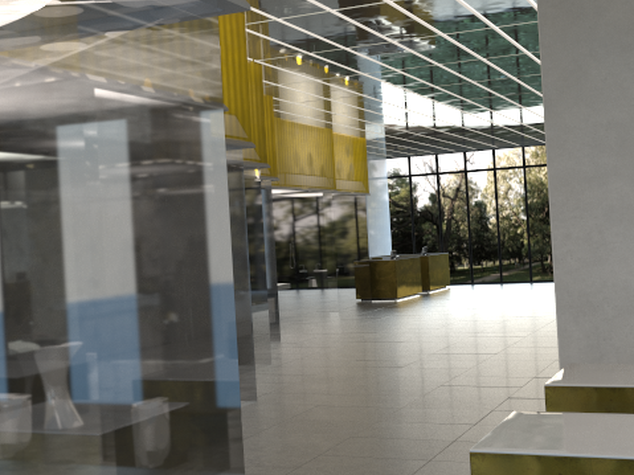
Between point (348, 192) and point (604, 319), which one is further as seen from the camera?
point (348, 192)

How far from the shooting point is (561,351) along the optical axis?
504 inches

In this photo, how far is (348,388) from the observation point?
18668 mm

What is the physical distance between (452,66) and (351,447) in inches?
530

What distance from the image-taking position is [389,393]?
17.9 m

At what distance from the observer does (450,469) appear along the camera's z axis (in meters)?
12.2

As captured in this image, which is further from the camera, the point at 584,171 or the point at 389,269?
the point at 389,269

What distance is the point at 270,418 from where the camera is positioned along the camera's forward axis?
15.7 m

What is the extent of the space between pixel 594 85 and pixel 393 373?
8875mm

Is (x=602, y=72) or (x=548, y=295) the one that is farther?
(x=548, y=295)

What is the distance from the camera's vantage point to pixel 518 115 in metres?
37.6

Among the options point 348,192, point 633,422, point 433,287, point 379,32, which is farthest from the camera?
point 433,287

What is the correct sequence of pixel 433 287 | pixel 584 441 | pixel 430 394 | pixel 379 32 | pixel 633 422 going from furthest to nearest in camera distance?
pixel 433 287, pixel 379 32, pixel 430 394, pixel 633 422, pixel 584 441

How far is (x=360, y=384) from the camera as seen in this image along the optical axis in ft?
62.8

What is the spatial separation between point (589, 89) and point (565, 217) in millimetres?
1349

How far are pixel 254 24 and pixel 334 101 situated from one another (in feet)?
38.1

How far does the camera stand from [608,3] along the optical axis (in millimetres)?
12615

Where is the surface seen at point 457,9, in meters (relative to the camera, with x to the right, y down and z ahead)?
(2.11, -3.58, 18.76)

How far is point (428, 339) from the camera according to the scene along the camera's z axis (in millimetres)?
26828

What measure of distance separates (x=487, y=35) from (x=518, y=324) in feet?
34.4

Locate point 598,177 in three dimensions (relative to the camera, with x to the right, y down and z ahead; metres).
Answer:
(2.81, -0.62, 12.67)

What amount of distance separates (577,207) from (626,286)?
0.94 meters

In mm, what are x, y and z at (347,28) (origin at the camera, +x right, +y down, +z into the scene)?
(458, -3491, 19481)
